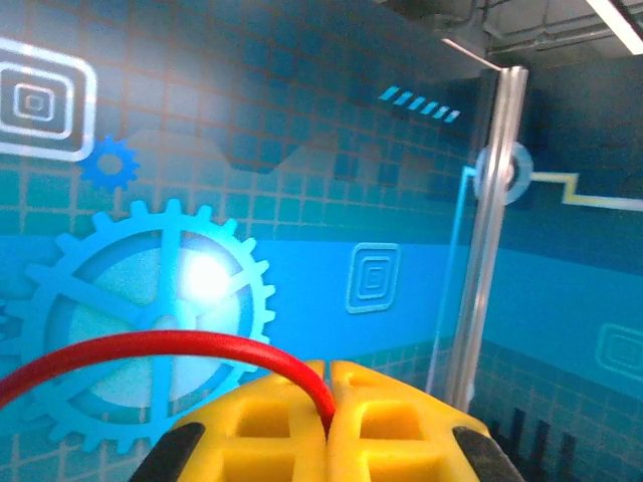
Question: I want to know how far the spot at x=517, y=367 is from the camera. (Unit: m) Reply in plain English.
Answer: The distance between the camera and the spot at x=517, y=367 comes out to 0.740 m.

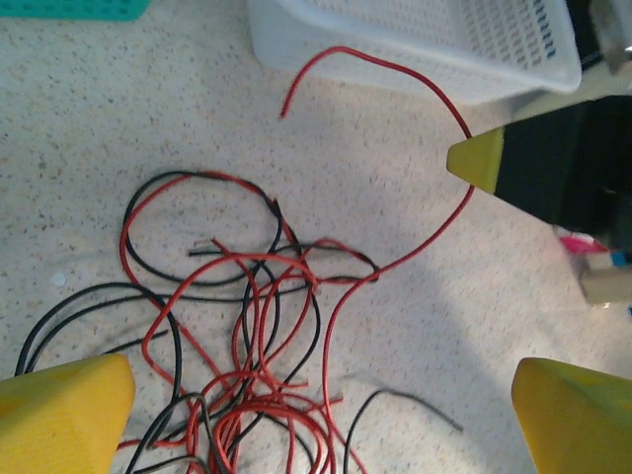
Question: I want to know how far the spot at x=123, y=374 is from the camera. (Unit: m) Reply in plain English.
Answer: The distance between the camera and the spot at x=123, y=374 comes out to 0.091 m.

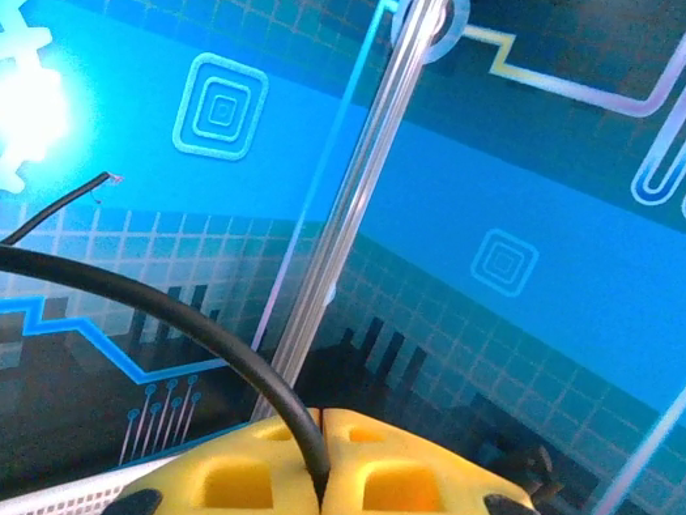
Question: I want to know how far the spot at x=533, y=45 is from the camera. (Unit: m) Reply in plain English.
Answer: The distance between the camera and the spot at x=533, y=45 comes out to 0.656 m.

